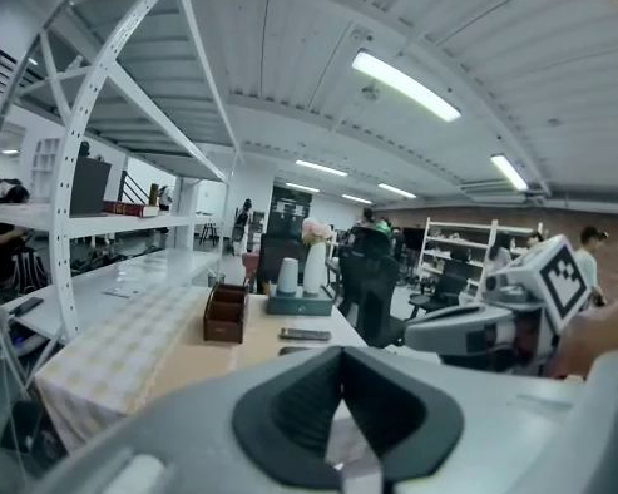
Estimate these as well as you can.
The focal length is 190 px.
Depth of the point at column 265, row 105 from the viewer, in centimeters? 250 centimeters
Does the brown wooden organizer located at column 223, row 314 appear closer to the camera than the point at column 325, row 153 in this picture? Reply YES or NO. YES
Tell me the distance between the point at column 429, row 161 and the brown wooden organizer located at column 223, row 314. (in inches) 165 inches
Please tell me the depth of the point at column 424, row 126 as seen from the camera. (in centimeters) 220 centimeters
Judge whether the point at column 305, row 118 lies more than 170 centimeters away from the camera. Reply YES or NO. YES
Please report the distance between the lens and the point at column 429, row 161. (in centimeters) 314 centimeters
